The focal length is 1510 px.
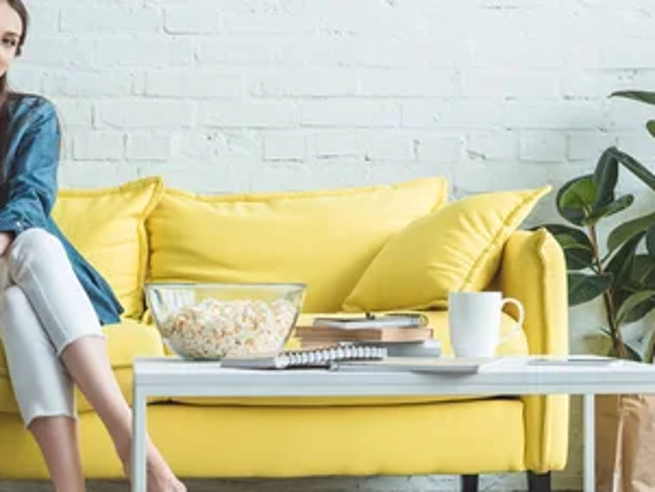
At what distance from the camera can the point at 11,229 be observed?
2.68 meters

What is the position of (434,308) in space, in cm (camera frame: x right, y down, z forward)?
(22, 13, 314)

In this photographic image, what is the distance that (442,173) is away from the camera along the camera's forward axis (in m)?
3.80

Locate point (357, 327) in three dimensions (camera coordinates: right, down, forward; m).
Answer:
(0.04, 0.11, 2.10)

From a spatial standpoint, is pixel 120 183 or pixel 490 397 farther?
pixel 120 183

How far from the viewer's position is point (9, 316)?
259cm

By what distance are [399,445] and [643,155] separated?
4.40 feet

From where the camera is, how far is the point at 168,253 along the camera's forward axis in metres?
3.40

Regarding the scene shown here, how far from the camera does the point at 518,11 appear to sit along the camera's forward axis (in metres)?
3.84

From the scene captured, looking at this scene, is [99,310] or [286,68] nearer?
[99,310]

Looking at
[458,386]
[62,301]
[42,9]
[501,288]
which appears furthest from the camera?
[42,9]

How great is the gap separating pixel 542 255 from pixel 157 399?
800mm

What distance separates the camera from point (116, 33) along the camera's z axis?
3691mm

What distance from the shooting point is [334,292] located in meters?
3.34

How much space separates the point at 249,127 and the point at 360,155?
0.29 meters

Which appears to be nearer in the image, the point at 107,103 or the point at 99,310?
the point at 99,310

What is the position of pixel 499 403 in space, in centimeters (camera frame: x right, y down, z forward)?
(33, 30, 289)

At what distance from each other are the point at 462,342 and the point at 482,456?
88cm

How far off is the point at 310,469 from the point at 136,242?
2.61 ft

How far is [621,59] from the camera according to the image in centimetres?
386

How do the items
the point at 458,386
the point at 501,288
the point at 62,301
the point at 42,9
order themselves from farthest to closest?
the point at 42,9, the point at 501,288, the point at 62,301, the point at 458,386

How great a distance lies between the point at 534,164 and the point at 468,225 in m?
0.75

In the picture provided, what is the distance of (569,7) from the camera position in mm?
3851
